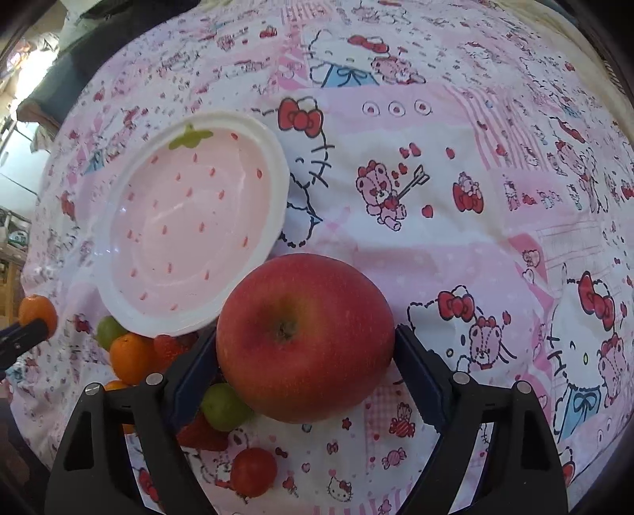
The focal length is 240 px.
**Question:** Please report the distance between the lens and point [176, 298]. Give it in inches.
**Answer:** Point [176, 298] sits about 6.5 inches away.

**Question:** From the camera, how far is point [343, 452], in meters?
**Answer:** I'd say 0.110 meters.

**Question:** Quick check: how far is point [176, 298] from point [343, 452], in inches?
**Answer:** Close to 6.2 inches.

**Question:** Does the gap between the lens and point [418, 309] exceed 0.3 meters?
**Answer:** No

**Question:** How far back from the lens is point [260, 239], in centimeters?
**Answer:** Somewhere near 15.4 centimeters.

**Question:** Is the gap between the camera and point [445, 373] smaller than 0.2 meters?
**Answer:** Yes

